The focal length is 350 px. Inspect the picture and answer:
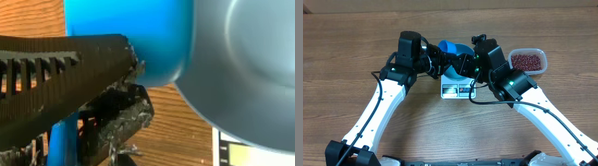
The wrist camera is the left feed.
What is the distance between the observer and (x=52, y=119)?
9.6cm

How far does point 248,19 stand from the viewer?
29.4cm

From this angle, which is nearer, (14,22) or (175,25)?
(175,25)

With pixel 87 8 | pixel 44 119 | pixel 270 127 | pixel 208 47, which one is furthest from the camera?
pixel 208 47

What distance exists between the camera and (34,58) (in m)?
0.113

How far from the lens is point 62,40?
4.54 inches

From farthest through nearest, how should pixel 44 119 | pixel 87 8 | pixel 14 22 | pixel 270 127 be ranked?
pixel 14 22 > pixel 270 127 > pixel 87 8 > pixel 44 119

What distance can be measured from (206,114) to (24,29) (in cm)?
35.4

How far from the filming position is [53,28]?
47.0 cm

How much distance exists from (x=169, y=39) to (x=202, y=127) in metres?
0.238

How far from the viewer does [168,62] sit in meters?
0.135

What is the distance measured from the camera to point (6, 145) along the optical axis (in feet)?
0.299

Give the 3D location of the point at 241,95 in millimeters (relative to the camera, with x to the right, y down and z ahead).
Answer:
(65, 8, 276)

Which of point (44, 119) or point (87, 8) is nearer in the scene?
point (44, 119)

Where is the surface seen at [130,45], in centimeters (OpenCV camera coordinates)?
(-0.6, -1.2, 11.4)

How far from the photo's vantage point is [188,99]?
0.817ft

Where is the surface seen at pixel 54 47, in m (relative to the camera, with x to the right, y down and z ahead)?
(-0.030, -0.011, 0.113)

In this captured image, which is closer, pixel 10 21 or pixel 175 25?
pixel 175 25

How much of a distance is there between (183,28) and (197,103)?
0.127 m

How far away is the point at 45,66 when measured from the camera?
115 millimetres

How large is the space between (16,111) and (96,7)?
0.046m
